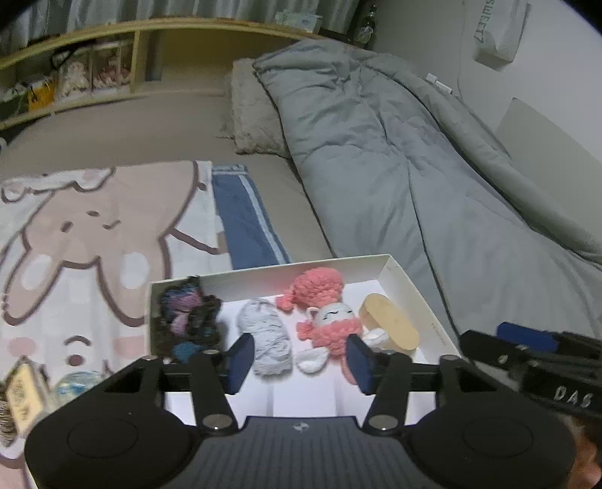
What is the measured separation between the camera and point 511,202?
18.41 inches

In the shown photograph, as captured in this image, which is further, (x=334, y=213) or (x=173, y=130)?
(x=173, y=130)

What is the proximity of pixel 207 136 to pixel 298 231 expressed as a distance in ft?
1.365

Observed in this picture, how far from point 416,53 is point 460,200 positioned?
0.917 m

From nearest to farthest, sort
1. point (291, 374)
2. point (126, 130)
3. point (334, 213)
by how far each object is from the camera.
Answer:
point (291, 374), point (334, 213), point (126, 130)

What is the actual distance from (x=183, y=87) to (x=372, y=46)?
89.4 cm

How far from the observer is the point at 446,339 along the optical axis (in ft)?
0.971

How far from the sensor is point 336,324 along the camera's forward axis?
0.903 feet

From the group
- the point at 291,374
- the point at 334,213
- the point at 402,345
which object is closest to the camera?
the point at 291,374

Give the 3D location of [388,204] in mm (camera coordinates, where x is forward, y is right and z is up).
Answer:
(411, 135, 110)

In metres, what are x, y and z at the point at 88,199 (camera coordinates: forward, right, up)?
(0.369, -0.366, 0.131)

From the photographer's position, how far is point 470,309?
293mm

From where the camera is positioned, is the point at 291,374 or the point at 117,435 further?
the point at 291,374

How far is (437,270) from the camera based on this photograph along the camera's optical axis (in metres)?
0.334

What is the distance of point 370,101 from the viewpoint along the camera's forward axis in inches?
22.08

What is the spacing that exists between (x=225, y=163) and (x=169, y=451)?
2.037 feet

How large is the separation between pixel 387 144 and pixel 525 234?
1.059 ft

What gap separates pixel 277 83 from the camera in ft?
1.842

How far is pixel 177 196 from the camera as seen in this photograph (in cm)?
41.2

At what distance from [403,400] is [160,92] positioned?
1094 mm

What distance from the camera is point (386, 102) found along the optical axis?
21.25 inches

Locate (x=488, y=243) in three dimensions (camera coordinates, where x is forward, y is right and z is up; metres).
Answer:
(0.318, 0.254, 0.042)

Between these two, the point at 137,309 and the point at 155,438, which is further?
the point at 137,309
